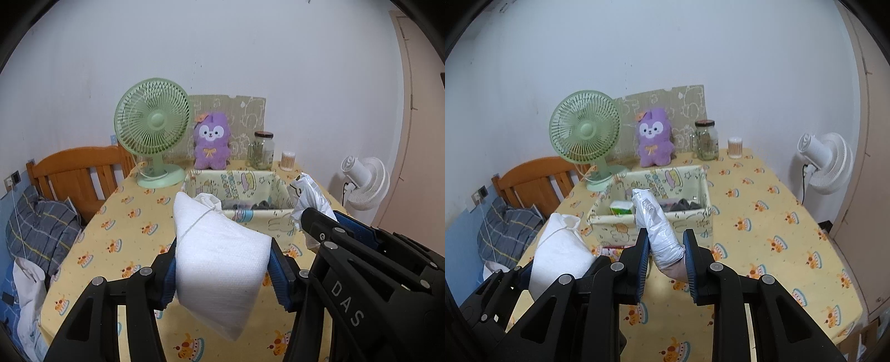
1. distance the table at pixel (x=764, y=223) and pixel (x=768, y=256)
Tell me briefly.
I'd say 8.5 centimeters.
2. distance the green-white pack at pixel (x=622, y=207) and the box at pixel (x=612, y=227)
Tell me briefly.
I'd say 5.3 centimeters.
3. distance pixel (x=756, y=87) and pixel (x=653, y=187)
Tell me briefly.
I'd say 60.6 centimeters.
